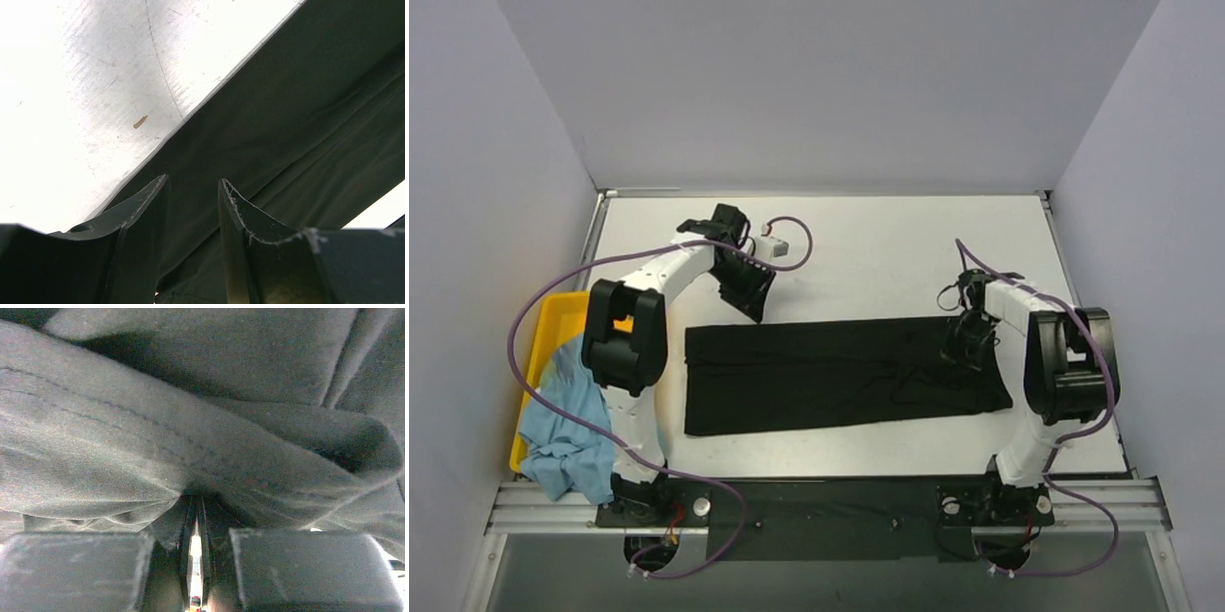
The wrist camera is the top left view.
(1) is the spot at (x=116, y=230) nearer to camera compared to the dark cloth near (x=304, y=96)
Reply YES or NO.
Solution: YES
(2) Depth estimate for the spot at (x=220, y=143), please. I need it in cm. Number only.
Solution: 19.6
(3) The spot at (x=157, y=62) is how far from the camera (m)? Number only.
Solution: 0.155
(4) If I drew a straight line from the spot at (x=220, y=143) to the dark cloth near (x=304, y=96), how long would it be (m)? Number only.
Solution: 0.075
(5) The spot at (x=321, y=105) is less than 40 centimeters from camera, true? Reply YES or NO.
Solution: YES
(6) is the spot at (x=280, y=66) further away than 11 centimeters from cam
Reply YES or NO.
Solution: YES
